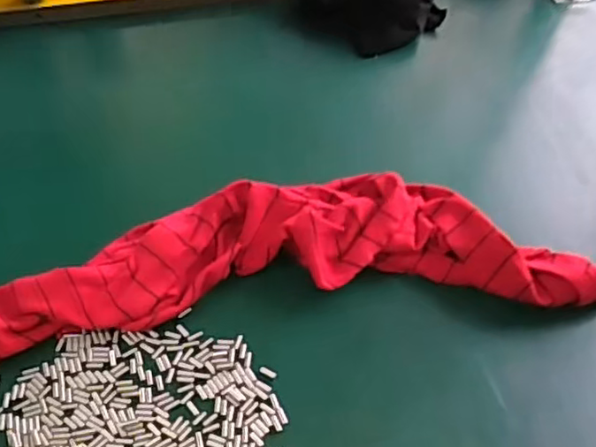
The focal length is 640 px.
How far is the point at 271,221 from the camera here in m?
0.538

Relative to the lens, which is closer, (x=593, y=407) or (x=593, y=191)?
(x=593, y=407)

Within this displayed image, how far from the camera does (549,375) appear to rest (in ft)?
1.662

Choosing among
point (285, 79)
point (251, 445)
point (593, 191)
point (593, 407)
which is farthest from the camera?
point (285, 79)

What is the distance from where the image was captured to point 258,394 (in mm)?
471

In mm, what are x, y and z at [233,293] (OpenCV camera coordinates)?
(-56, 61, 534)

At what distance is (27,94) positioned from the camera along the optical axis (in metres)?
0.775

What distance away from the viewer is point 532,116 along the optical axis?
69.5 cm

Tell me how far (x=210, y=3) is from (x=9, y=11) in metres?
0.228

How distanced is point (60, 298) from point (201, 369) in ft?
0.409

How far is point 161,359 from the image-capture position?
0.483 meters

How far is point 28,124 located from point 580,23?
2.096 ft

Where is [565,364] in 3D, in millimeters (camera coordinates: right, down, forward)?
(203, 113, 513)

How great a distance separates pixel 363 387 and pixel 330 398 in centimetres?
2.8

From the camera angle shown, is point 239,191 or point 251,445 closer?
point 251,445

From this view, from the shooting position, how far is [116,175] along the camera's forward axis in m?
0.838

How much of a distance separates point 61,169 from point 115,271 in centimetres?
36.7

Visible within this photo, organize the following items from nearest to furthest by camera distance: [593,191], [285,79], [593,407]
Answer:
[593,407]
[593,191]
[285,79]

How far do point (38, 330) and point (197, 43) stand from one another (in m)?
0.451

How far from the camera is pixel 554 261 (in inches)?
20.99

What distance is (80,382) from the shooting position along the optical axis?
46.4cm

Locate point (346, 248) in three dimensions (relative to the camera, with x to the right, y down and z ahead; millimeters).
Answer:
(37, 24, 541)

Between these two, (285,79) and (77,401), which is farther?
(285,79)
